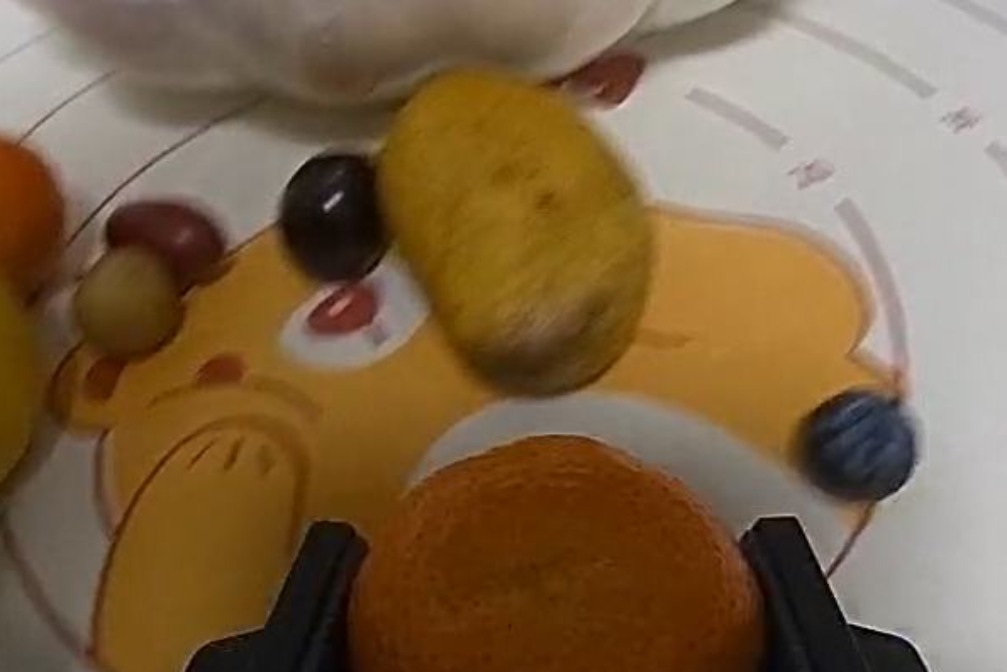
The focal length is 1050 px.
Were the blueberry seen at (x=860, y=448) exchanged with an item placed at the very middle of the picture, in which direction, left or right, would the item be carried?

right

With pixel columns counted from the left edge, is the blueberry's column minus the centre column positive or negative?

positive

